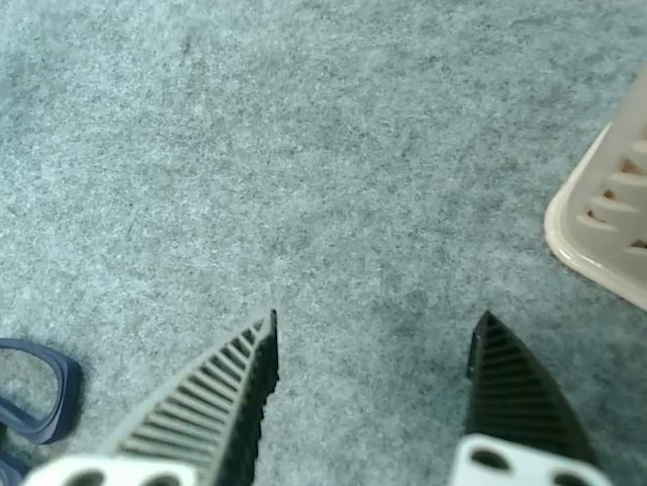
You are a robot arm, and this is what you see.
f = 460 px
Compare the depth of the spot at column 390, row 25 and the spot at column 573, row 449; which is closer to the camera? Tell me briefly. Should be the spot at column 573, row 449.
